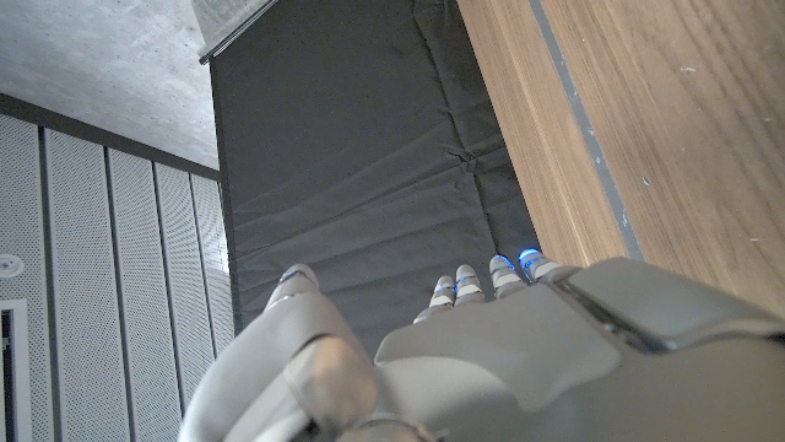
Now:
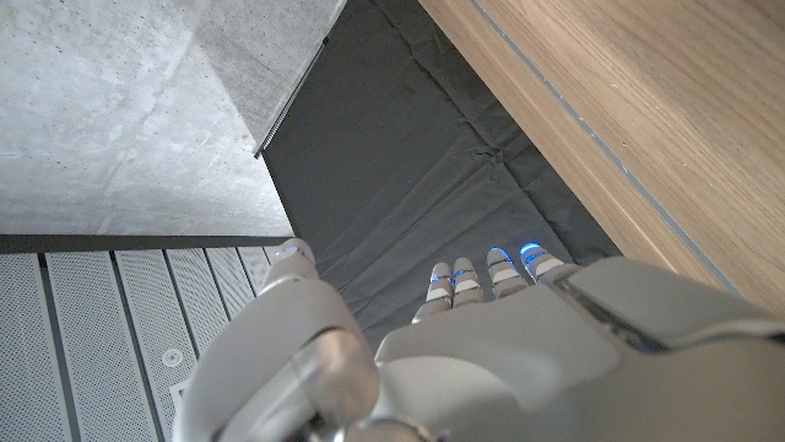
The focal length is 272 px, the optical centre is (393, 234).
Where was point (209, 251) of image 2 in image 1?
[112, 152]
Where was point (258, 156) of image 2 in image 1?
[204, 62]
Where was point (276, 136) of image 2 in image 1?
[232, 46]
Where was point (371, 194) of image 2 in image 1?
[320, 155]
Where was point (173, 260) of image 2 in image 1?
[52, 146]
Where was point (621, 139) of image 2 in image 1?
[642, 172]
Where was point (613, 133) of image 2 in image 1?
[634, 160]
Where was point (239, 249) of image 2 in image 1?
[157, 166]
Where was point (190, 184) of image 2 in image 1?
[99, 58]
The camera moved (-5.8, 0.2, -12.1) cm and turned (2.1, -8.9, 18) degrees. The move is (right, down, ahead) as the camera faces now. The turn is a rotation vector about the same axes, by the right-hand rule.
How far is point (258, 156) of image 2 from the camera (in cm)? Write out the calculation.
In image 1: (204, 62)
Lens distortion: small, but non-square pixels can throw off triangulation
Estimated depth ~ 131.7 cm
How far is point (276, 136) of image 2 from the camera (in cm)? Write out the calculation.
In image 1: (232, 46)
Lens distortion: small, but non-square pixels can throw off triangulation
Estimated depth ~ 121.0 cm
